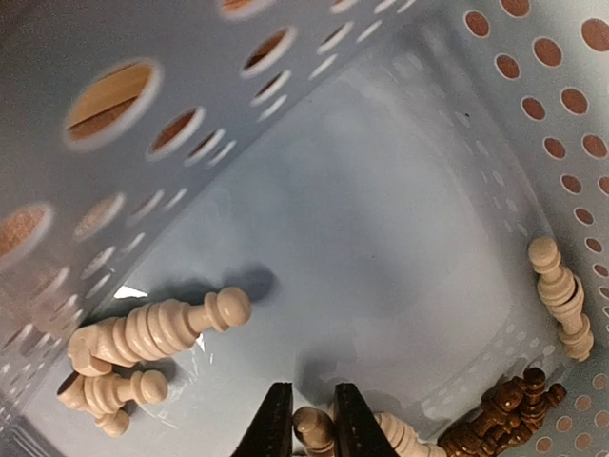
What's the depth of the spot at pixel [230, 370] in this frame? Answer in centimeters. By my estimate, the spot at pixel [230, 370] is 9.7 centimeters from the camera.
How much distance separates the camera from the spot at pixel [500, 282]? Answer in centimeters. Measured from the camera, the spot at pixel [500, 282] is 10.5 centimeters away.
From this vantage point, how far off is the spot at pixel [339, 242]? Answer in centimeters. The spot at pixel [339, 242] sits 9.4 centimeters from the camera.
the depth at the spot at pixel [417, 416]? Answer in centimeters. The range from the camera to the spot at pixel [417, 416] is 11.2 centimeters.
